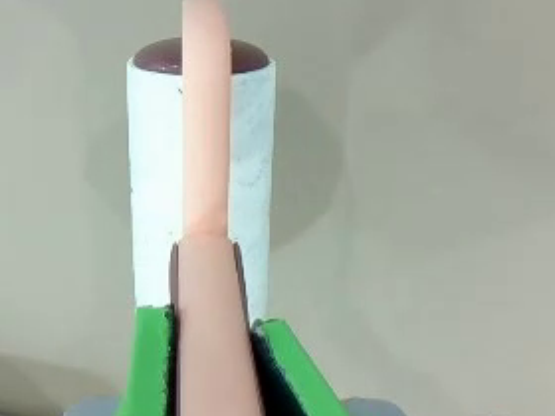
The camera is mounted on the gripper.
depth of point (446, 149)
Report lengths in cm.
About 27.1 cm
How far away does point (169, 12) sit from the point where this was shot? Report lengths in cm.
About 27.2 cm
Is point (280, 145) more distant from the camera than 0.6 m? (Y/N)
N
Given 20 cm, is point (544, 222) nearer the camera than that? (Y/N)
N
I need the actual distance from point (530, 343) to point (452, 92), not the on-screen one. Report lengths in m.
About 0.115 m
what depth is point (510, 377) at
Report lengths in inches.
About 11.8 in
